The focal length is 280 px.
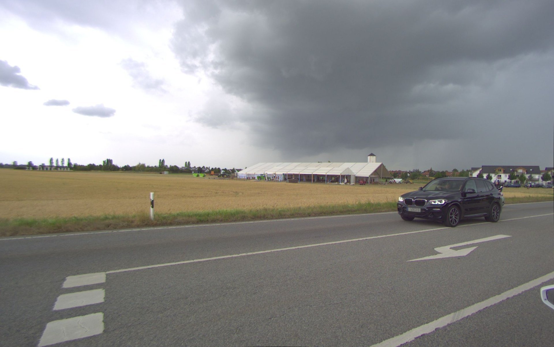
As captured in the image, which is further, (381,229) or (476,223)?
(476,223)

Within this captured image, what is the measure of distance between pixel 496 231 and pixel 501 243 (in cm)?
186

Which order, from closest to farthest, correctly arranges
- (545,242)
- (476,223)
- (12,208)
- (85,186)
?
(545,242)
(476,223)
(12,208)
(85,186)

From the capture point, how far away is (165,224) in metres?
8.71

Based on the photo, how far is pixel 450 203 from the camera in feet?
33.0

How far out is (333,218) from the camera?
1065cm

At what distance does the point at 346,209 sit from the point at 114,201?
39.6 ft

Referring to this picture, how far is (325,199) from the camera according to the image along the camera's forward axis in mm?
18999

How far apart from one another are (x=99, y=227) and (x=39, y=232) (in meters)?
1.30

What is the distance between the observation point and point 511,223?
993 cm

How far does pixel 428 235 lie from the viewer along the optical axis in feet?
24.7

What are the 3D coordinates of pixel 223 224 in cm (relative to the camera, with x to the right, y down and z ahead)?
(-173, 145, 886)

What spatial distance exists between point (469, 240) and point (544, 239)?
2.07m

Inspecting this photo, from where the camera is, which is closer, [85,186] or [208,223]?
[208,223]

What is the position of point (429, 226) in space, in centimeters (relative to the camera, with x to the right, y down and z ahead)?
(476, 154, 901)

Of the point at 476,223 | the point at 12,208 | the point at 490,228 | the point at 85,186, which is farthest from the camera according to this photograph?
the point at 85,186

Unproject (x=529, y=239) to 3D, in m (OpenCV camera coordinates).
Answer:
(6.39, 1.57, 7.25)

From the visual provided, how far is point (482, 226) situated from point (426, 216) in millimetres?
2267

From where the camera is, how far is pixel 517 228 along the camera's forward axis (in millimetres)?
8836

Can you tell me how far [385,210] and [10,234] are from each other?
13119 millimetres

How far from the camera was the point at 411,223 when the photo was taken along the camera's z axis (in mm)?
9436

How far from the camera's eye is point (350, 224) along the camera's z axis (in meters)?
9.06
